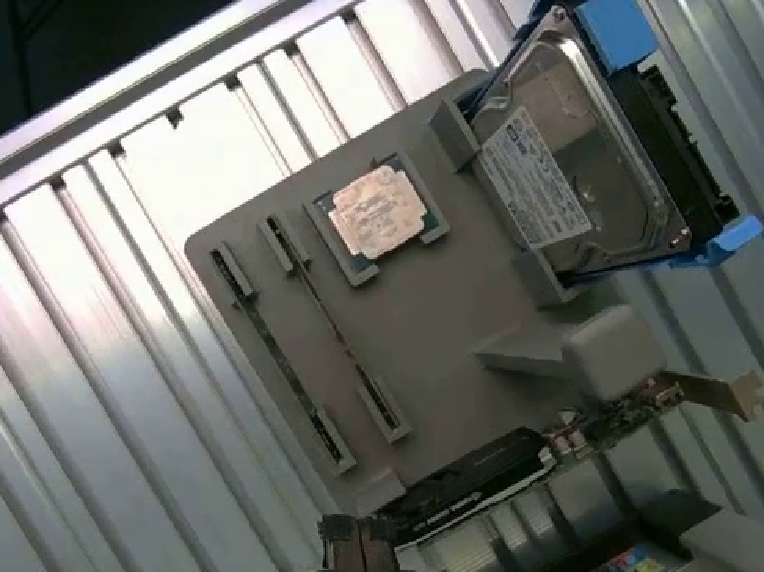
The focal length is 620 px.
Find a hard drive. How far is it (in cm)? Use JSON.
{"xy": [598, 174], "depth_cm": 24.1}
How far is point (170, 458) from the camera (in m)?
0.368
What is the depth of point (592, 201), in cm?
25.6
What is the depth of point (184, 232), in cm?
36.6
